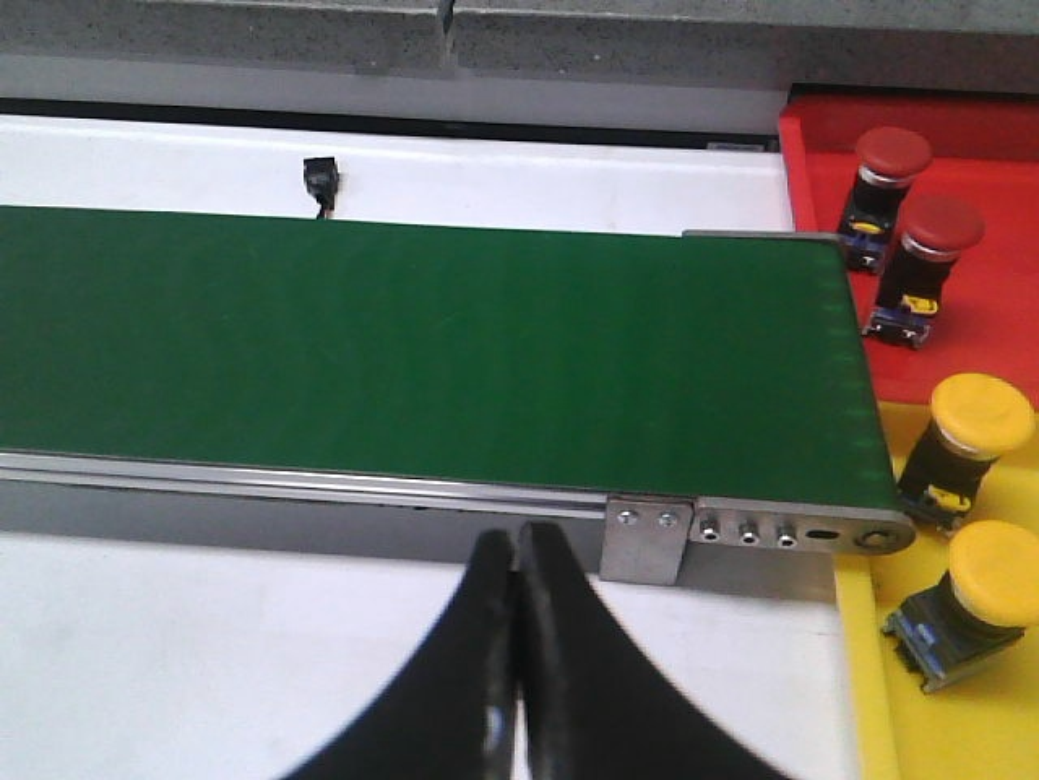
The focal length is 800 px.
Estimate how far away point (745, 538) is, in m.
0.305
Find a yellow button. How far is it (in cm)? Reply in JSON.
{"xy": [994, 556], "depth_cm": 27.5}
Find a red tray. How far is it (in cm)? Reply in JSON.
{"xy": [982, 138], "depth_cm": 52.1}
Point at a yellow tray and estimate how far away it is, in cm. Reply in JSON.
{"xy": [971, 730], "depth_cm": 31.1}
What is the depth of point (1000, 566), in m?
0.272
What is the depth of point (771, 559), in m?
0.359
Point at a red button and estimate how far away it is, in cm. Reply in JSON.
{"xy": [896, 153], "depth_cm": 42.0}
